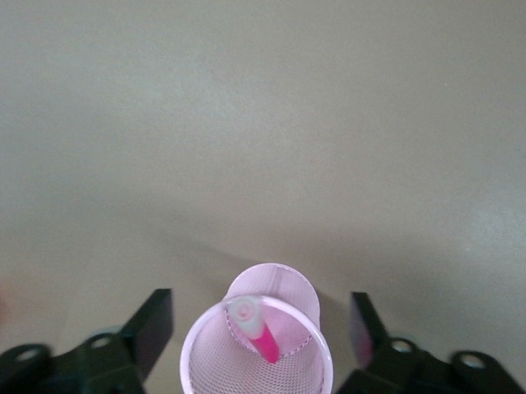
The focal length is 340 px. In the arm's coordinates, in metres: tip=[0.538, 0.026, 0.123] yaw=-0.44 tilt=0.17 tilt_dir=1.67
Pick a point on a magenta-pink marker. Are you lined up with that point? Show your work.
Magenta-pink marker: pixel (243, 310)
Going straight down, the gripper lands at: (272, 293)
Offset right in the image ≈ -0.013 m
Offset up in the image ≈ -0.004 m
Image right, in the arm's axes = (cos(yaw), sin(yaw)) = (cos(-0.44), sin(-0.44)) = (0.905, -0.426)
Image up, in the arm's axes = (-sin(yaw), cos(yaw)) = (0.426, 0.905)
Move = offset right × image right + offset up × image up = -0.013 × (0.905, -0.426) + (-0.004) × (0.426, 0.905) = (-0.013, 0.002) m
New position = tip + move = (0.538, 0.026) + (-0.013, 0.002) = (0.525, 0.028) m
Length of the move = √((-0.013)² + 0.002²) = 0.013 m
Lined up (within 0.02 m)? 0.013 < 0.02, so yes
